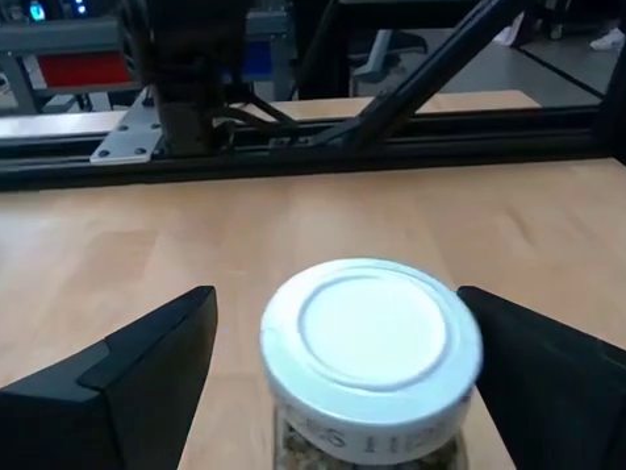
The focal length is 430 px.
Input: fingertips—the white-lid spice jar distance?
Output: 2.9 centimetres.
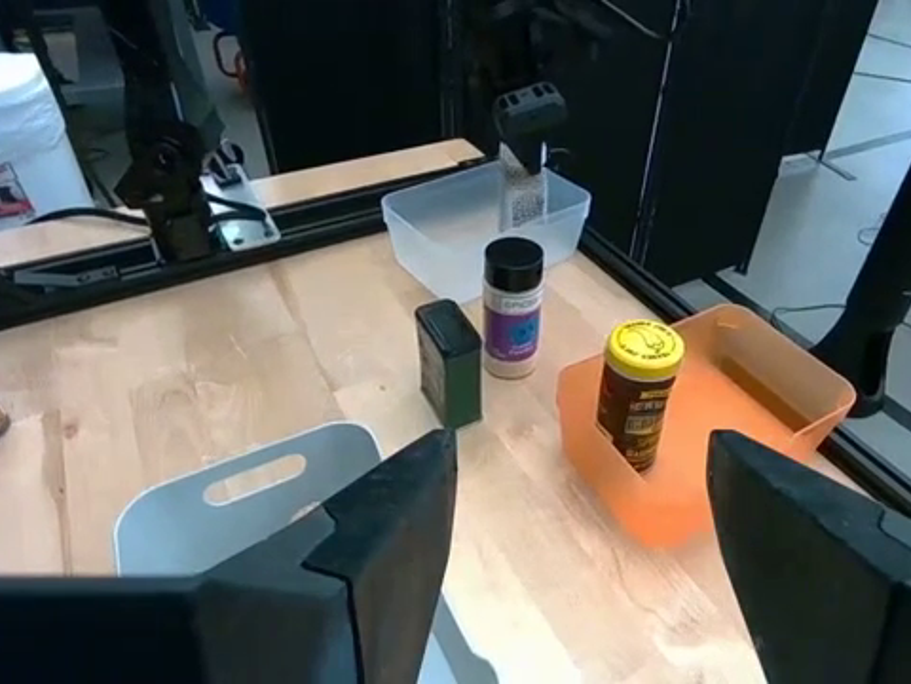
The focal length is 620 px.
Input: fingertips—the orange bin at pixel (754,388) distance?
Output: 42.9 centimetres.
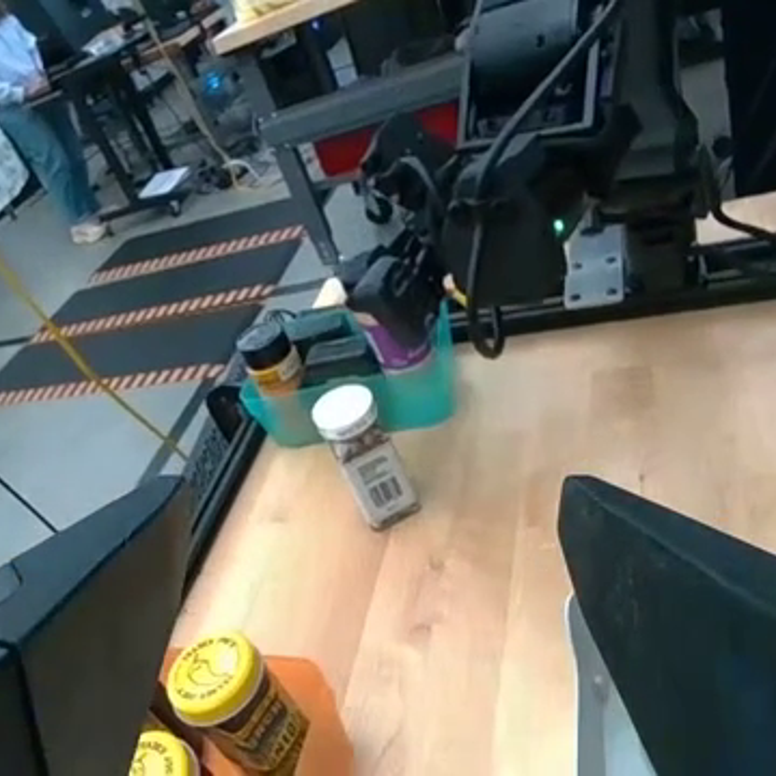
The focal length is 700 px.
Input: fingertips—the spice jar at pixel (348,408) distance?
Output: 37.7 centimetres.
